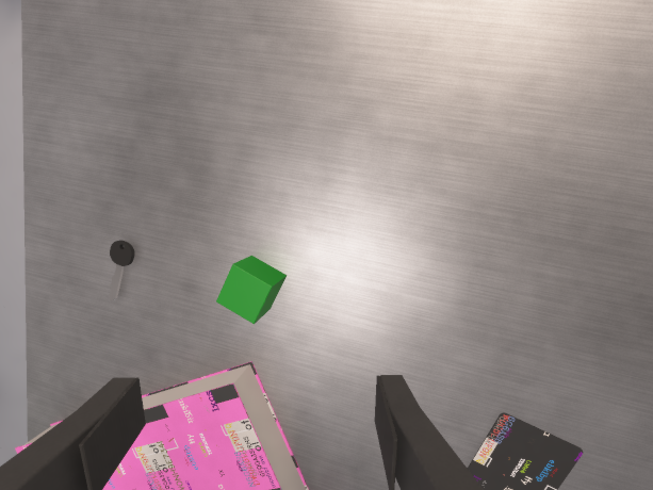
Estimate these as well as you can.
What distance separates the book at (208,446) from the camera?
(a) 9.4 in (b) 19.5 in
(a) 9.4 in

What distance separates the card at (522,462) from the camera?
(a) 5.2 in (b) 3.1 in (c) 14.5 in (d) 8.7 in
(d) 8.7 in

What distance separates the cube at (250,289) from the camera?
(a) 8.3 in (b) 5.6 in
(a) 8.3 in

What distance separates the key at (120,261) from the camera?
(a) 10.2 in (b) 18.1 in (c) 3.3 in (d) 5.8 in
(a) 10.2 in

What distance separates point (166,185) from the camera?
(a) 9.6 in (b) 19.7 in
(a) 9.6 in

